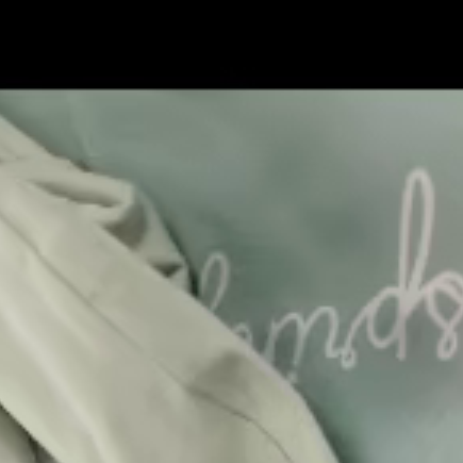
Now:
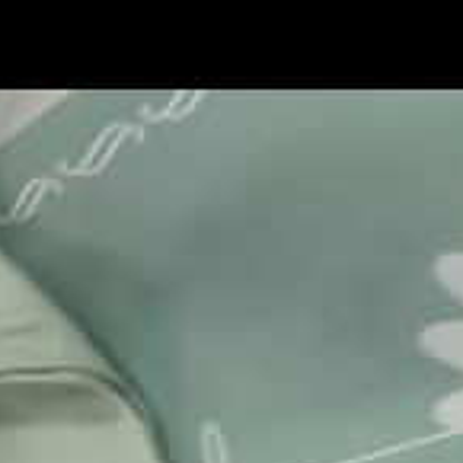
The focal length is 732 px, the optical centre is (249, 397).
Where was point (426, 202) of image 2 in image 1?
out of view
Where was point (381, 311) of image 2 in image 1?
out of view
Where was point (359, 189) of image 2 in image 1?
out of view
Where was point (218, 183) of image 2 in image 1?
out of view
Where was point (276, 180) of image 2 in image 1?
out of view
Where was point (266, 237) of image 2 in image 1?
out of view
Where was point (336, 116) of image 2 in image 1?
out of view
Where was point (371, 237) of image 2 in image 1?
out of view
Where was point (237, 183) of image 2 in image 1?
out of view
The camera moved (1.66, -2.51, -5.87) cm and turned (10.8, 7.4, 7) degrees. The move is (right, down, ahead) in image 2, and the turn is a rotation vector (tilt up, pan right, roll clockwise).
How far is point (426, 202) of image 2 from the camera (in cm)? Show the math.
Same point in image 1: out of view, so can't triangulate
Estimated depth ≈ 20.5 cm
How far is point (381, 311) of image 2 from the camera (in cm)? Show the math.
Same point in image 1: out of view, so can't triangulate
Estimated depth ≈ 22.0 cm
